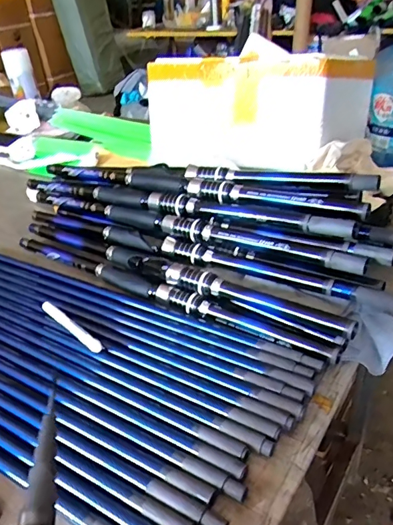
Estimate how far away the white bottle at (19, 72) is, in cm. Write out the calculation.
Opposite edges: (12, 48), (27, 99)
Real size: about 13.8 cm
Size in pixels = sqrt((27 - 12)^2 + (99 - 48)^2) = 53 px
Focal length: about 450 px
Depth = focal length * real size / size in pixels = 450 * 13.8 / 53 = 117.2 cm
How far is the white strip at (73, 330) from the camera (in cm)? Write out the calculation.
Opposite edges: (42, 303), (102, 351)
Real size: about 9.0 cm
Size in pixels = sqrt((102 - 42)^2 + (351 - 303)^2) = 77 px
Depth = focal length * real size / size in pixels = 450 * 9.0 / 77 = 52.6 cm
